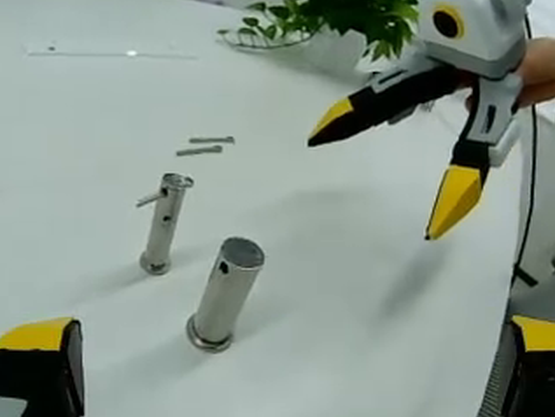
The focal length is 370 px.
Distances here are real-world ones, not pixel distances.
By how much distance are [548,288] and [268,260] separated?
28.0 cm

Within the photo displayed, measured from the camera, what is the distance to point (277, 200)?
1.061ft

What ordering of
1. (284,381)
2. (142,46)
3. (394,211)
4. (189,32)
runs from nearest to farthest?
1. (284,381)
2. (394,211)
3. (142,46)
4. (189,32)

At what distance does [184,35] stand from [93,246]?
0.606 metres

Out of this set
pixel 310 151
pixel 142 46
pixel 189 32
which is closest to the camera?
pixel 310 151

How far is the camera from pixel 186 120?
0.380 meters

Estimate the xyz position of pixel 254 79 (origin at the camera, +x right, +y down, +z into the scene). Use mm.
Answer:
(-38, -213, 589)

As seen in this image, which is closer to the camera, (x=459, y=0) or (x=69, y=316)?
(x=69, y=316)

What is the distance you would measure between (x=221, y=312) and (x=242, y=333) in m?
0.038

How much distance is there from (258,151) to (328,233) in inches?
4.98

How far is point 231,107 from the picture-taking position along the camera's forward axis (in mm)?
456

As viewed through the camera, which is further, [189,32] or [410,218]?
[189,32]

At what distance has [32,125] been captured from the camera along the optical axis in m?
0.264

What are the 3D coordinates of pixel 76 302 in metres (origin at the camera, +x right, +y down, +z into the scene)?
(-0.105, 0.052, 0.171)

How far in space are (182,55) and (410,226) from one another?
17.52 inches

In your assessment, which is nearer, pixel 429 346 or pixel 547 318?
pixel 429 346

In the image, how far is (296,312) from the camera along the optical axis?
0.229 m

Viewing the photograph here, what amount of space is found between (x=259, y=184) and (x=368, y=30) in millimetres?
623

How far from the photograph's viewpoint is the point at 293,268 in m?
0.260

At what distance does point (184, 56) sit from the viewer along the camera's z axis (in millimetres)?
556

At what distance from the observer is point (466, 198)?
19.8cm

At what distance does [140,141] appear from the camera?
0.315 metres

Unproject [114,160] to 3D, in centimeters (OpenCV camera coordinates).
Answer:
(-13.1, -3.6, 27.7)
